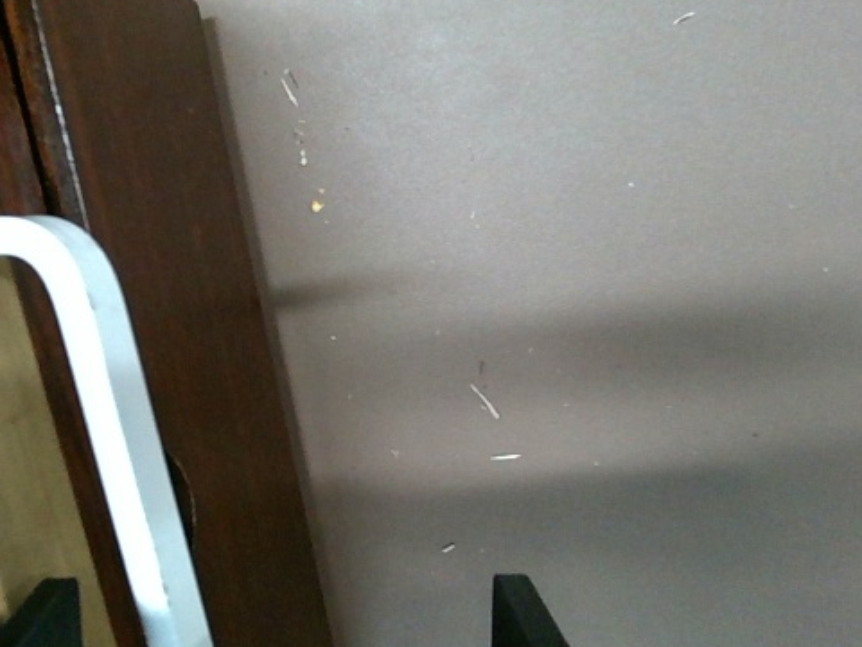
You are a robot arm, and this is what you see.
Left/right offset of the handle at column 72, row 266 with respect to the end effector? left: 1.5 in
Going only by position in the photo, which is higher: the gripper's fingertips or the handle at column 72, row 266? the handle at column 72, row 266
